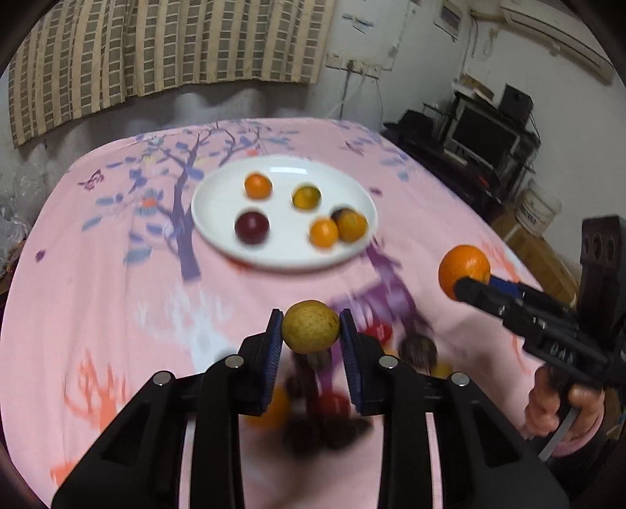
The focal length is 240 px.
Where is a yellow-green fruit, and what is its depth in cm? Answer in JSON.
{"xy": [309, 324], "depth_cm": 10.9}
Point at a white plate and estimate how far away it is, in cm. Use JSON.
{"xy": [218, 202], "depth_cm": 32.1}
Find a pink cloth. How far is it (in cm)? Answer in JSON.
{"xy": [120, 294], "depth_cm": 20.3}
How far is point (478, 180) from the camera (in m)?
0.87
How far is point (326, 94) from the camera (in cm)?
99.7
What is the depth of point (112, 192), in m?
0.31
